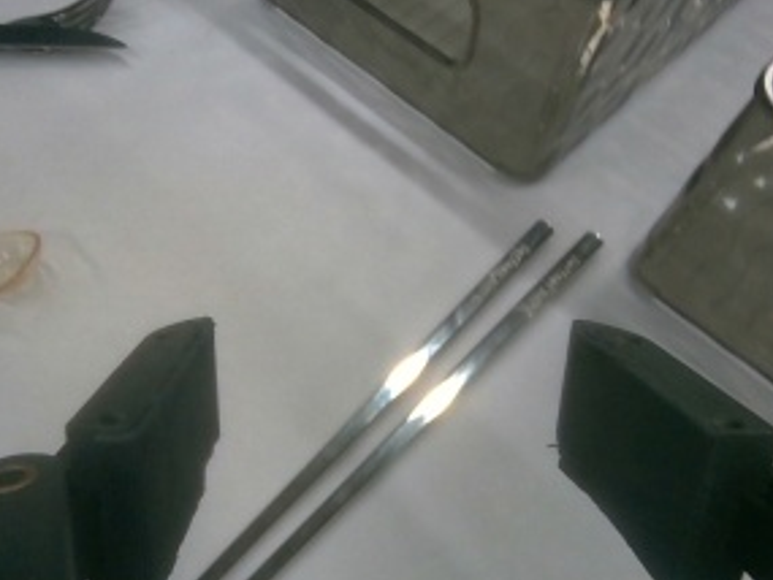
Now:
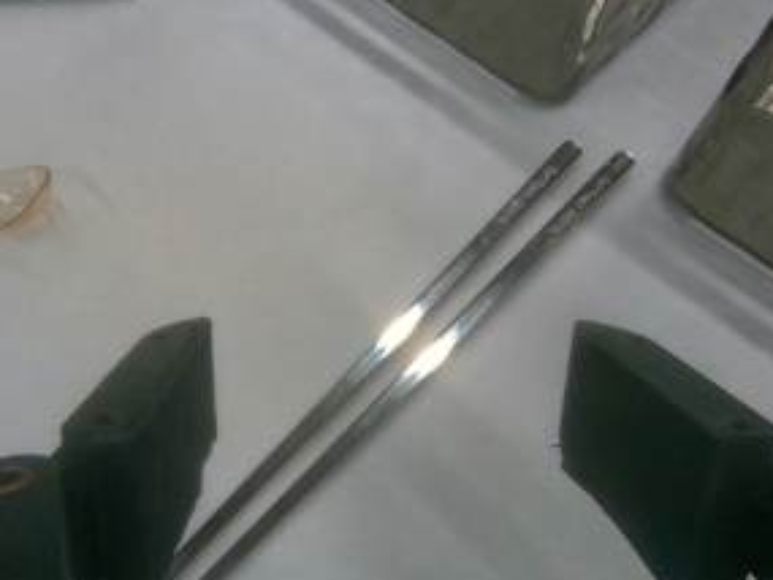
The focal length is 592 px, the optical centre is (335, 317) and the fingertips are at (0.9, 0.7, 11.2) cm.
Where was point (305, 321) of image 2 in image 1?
[292, 384]
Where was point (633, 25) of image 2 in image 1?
[604, 110]
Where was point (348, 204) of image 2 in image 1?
[330, 274]
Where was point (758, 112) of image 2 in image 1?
[716, 206]
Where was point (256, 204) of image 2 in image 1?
[241, 272]
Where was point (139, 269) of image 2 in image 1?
[126, 335]
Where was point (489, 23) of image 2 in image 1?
[468, 102]
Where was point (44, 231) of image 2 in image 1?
[33, 294]
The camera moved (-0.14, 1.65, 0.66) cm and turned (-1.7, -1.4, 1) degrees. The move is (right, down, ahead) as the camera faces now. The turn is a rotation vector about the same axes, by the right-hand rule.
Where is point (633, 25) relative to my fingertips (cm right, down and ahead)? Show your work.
In image 1: (604, 110)
Lens distortion: small
With the camera's turn undone = (604, 110) rotated by (1.7, 1.4, -1) degrees = (621, 83)
Disparity in y = 83 − 25 = 58 px
Pixels from centre = 83 − 317 = -234 px
Depth = (focal length × move down − pixels from centre × move ahead) ÷ disparity = (592 × 1.65 − (-234) × 0.66) ÷ 58 = (976.8 − (-154.44)) ÷ 58 = 1131.24 ÷ 58 = 19.5 cm
Right of the camera = (x − centre x) × depth ÷ focal length = (633 − 335) × 19.5 ÷ 592 = 9.8 cm
Down from the camera = (y − centre y) × depth ÷ focal length = (25 − 317) × 19.5 ÷ 592 = -9.6 cm
From the fingertips = (right, down, depth) − fingertips = (9.8, -9.6, 19.5) − (0.9, 0.7, 11.2) = (8.9, -10.3, 8.3) cm
Is that point where the fingertips would close? no
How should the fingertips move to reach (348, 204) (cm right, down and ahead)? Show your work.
In image 1: (330, 274)
Lens distortion: small
With the camera's turn undone = (330, 274) rotated by (1.7, 1.4, -1) degrees = (344, 256)
Disparity in y = 256 − 204 = 52 px
Pixels from centre = 256 − 317 = -61 px
Depth = (focal length × move down − pixels from centre × move ahead) ÷ disparity = (592 × 1.65 − (-61) × 0.66) ÷ 52 = (976.8 − (-40.26)) ÷ 52 = 1017.06 ÷ 52 = 19.6 cm
Right of the camera = (x − centre x) × depth ÷ focal length = (348 − 335) × 19.6 ÷ 592 = 0.4 cm
Down from the camera = (y − centre y) × depth ÷ focal length = (204 − 317) × 19.6 ÷ 592 = -3.7 cm
From the fingertips = (right, down, depth) − fingertips = (0.4, -3.7, 19.6) − (0.9, 0.7, 11.2) = (-0.5, -4.4, 8.4) cm
Is that point where the fingertips would close? no
